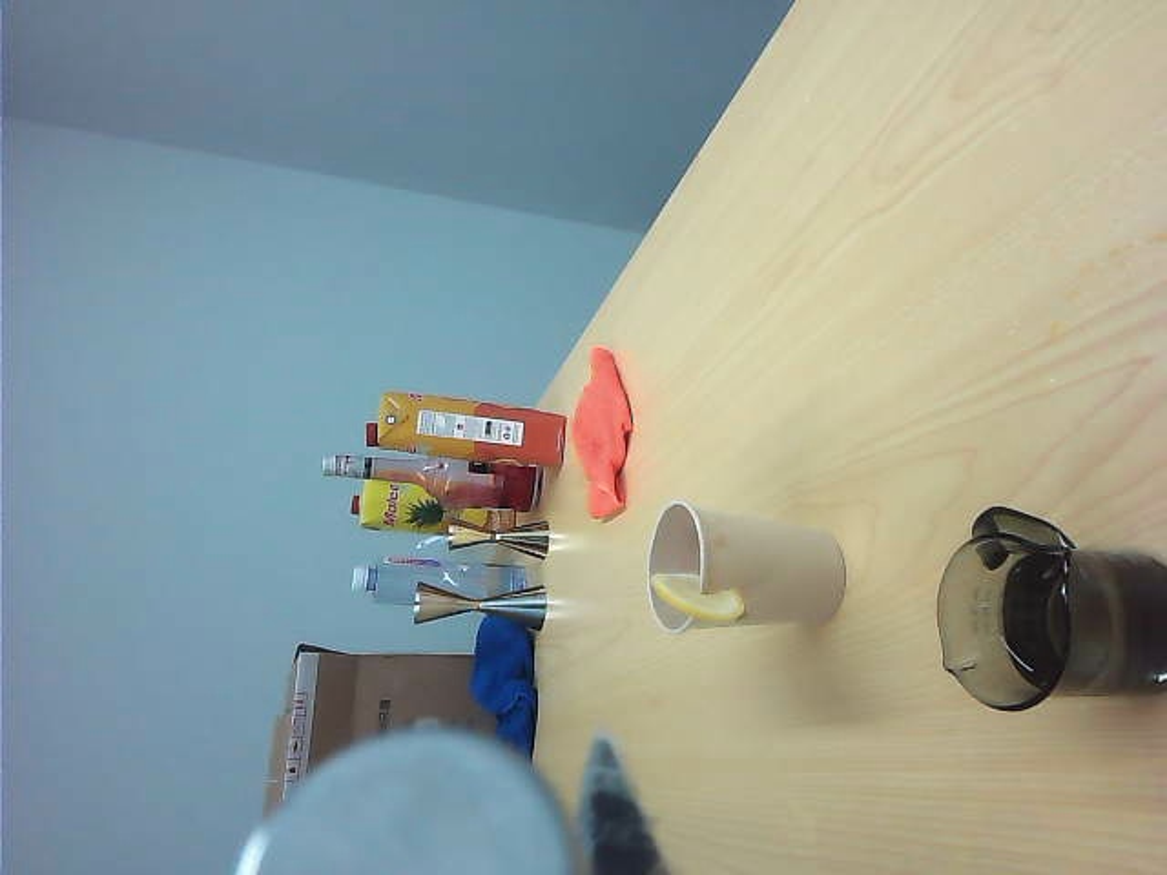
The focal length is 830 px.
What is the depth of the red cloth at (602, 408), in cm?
92.4
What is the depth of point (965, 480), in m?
0.386
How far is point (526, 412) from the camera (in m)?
1.065
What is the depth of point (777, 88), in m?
0.606
